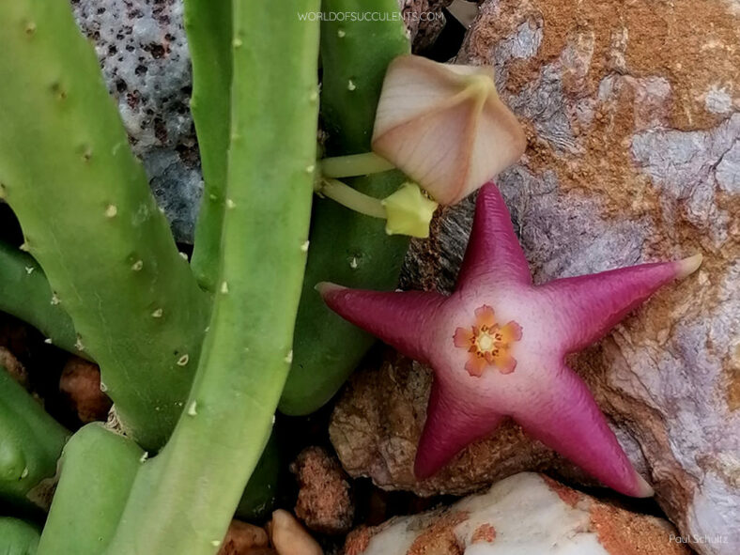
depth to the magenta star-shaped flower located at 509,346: 5.4 in.
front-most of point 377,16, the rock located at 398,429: Point 377,16.
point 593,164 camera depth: 5.9 in.
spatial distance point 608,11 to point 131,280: 2.5 in.
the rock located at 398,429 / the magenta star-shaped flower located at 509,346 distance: 1.1 in.
